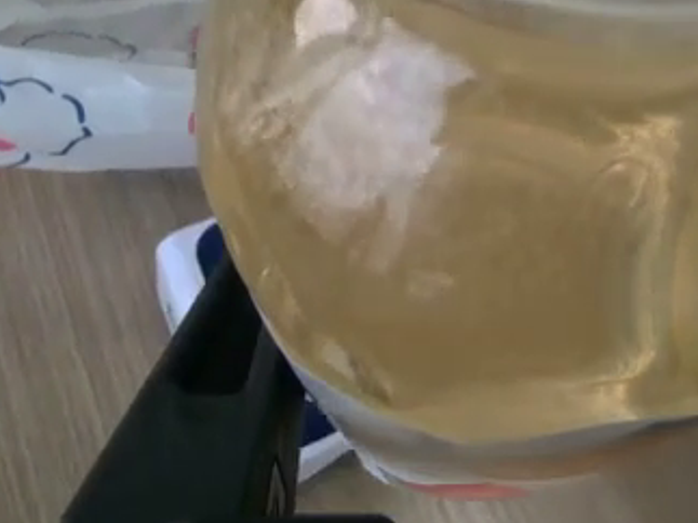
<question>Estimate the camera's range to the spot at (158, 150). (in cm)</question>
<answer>26.9</answer>
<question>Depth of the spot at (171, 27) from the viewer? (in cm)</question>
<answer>38.3</answer>
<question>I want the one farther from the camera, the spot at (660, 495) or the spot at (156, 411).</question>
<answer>spot at (660, 495)</answer>
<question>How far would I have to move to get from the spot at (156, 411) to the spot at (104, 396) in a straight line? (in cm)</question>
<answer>19.9</answer>
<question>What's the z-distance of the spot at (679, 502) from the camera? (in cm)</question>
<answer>28.4</answer>
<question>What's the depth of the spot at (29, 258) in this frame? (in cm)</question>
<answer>28.8</answer>
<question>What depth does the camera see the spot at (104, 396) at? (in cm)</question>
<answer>27.0</answer>
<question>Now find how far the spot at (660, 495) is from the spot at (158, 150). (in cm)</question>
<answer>24.1</answer>
